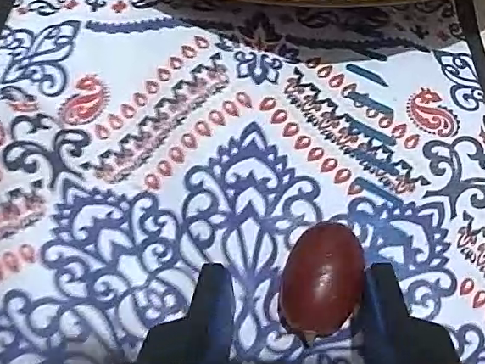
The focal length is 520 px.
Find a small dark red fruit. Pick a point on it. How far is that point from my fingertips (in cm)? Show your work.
Where the fingertips would meet: at (299, 283), depth ≈ 13.1 cm
Small dark red fruit: at (325, 268), depth ≈ 11.9 cm
Ahead = object depth - fingertip depth = 11.9 - 13.1 = -1.2 cm
Right of the fingertips ≈ 0.6 cm
Down from the fingertips ≈ -0.7 cm
Straight-line distance = sqrt(ahead^2 + right^2 + down^2) = sqrt((-1.2)^2 + 0.6^2 + (-0.7)^2) = 1.5 cm
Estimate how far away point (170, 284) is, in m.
0.125
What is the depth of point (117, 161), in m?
0.141
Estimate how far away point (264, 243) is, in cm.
13.3
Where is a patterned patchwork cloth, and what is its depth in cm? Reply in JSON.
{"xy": [131, 134], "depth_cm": 14.5}
